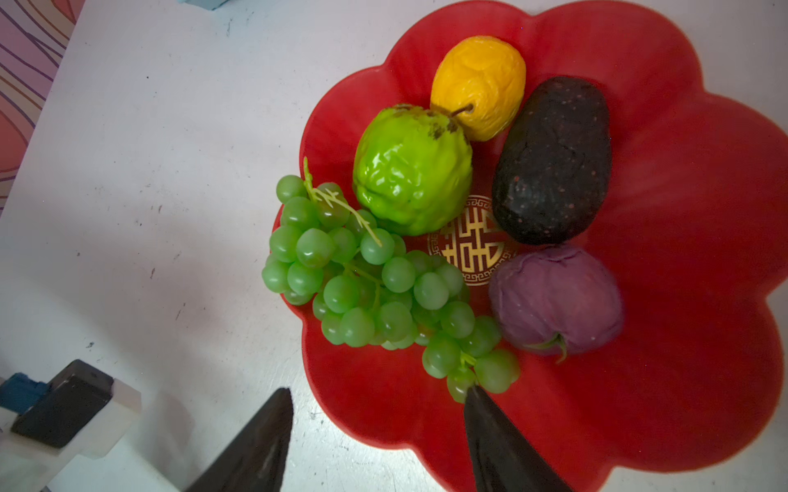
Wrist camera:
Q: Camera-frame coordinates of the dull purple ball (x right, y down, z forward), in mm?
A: 81, 20, 127
